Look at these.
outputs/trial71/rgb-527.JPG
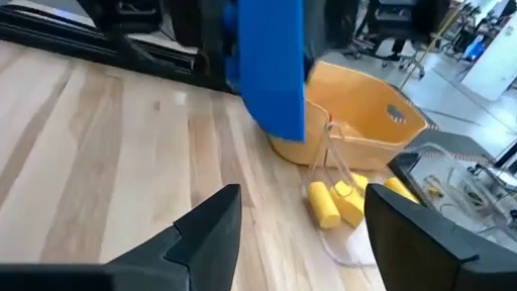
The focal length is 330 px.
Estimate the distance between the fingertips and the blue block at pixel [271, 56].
around 4.7 cm

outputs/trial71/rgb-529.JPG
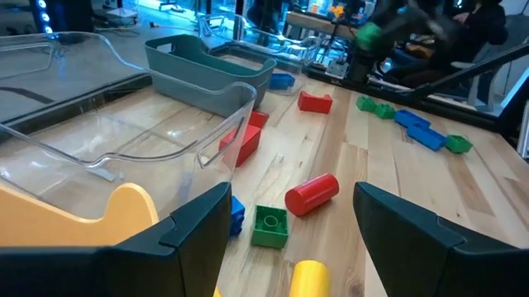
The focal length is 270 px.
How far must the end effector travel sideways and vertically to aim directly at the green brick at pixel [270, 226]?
left 0.7 cm, down 9.0 cm

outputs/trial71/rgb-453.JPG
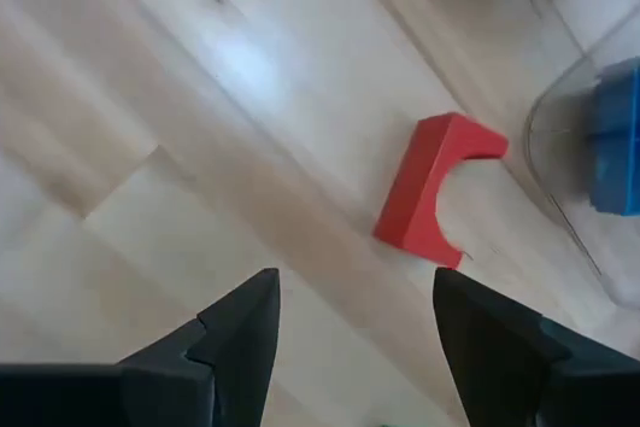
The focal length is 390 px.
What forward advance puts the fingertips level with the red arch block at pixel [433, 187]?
around 6.5 cm

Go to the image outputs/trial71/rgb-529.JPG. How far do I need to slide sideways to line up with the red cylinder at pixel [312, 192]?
right 3.7 cm

